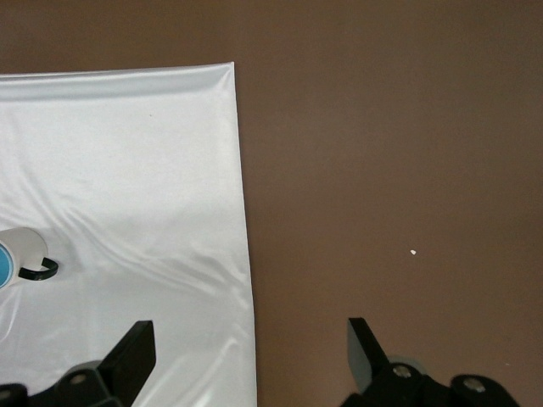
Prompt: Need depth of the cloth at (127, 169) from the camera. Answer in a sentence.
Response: The range from the camera to the cloth at (127, 169) is 57.1 centimetres.

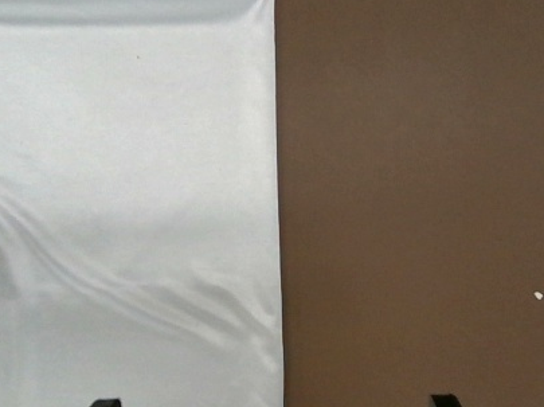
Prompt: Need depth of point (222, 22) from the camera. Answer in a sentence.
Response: The range from the camera to point (222, 22) is 57.2 centimetres.

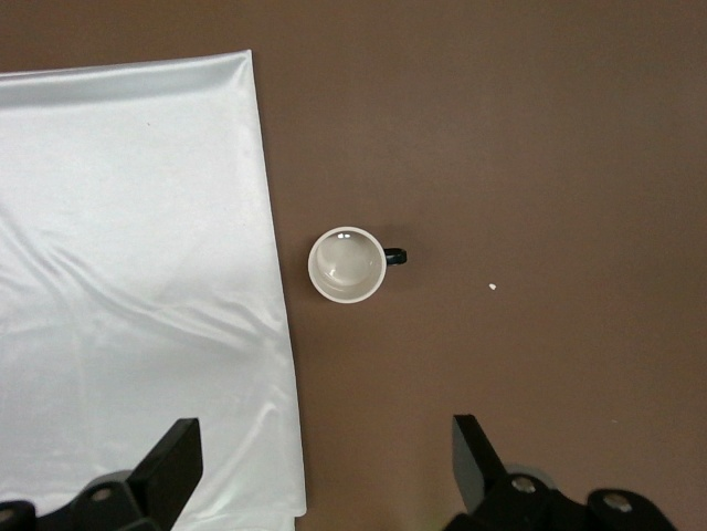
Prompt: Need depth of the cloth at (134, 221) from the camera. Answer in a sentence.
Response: The range from the camera to the cloth at (134, 221) is 58.9 centimetres.

